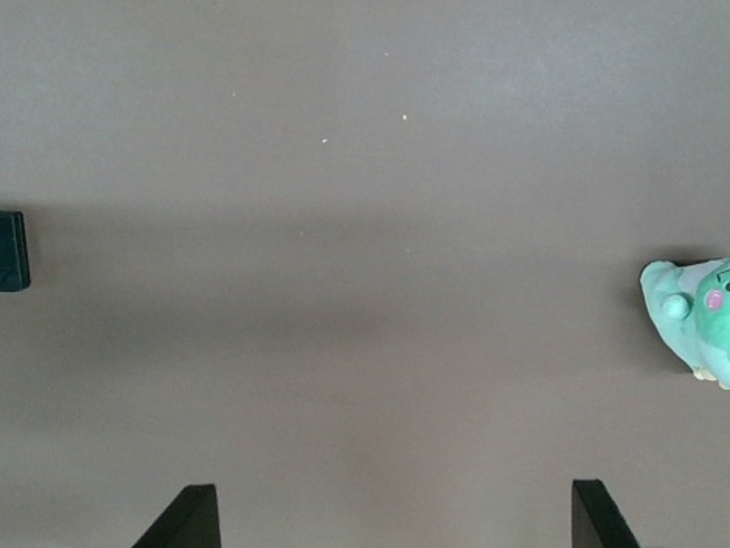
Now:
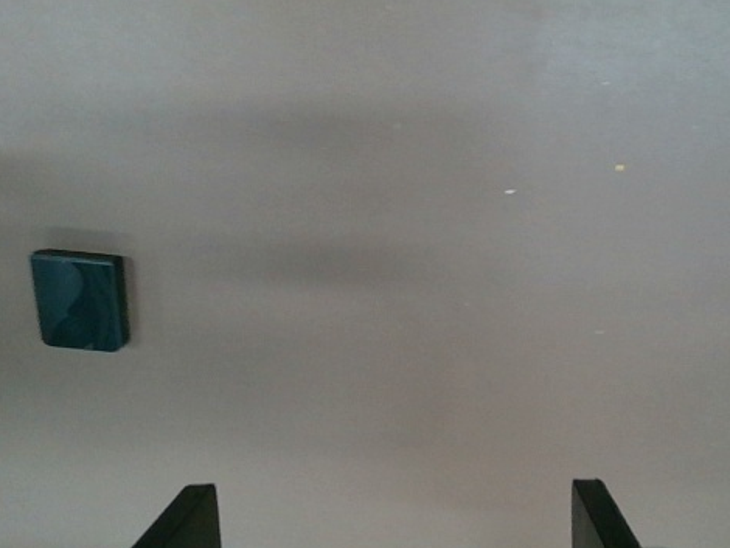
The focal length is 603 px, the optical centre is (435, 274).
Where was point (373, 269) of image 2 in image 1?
[224, 209]
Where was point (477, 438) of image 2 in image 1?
[322, 348]
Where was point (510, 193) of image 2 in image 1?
[323, 141]
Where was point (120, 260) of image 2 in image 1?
[20, 214]
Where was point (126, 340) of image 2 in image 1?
[27, 283]
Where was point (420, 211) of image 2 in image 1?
[256, 160]
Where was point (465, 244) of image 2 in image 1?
[293, 184]
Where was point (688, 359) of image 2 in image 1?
[478, 267]
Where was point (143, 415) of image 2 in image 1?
[45, 350]
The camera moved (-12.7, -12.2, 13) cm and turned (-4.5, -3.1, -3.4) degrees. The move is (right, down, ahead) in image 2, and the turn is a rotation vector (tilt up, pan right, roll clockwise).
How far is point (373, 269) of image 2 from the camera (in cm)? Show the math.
Match in image 1: (224, 209)
Lens distortion: small
Corrected for the turn = (224, 209) rotated by (4.5, 3.1, 3.4) degrees = (263, 151)
Disparity in y = 151 − 269 = -118 px
Pixels from centre = 151 − 274 = -123 px
Depth = (focal length × move down − pixels from centre × move ahead) / disparity = (603 × (-12.2) − (-123) × 13) / (-118) = (-7356.6 − (-1599)) / (-118) = -5757.6 / (-118) = 48.8 cm
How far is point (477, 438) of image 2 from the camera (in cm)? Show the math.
Match in image 1: (322, 348)
Lens distortion: small
Corrected for the turn = (322, 348) rotated by (4.5, 3.1, 3.4) degrees = (353, 294)
Disparity in y = 294 − 438 = -144 px
Pixels from centre = 294 − 274 = 20 px
Depth = (focal length × move down − pixels from centre × move ahead) / disparity = (603 × (-12.2) − 20 × 13) / (-144) = (-7356.6 − 260) / (-144) = -7616.6 / (-144) = 52.9 cm
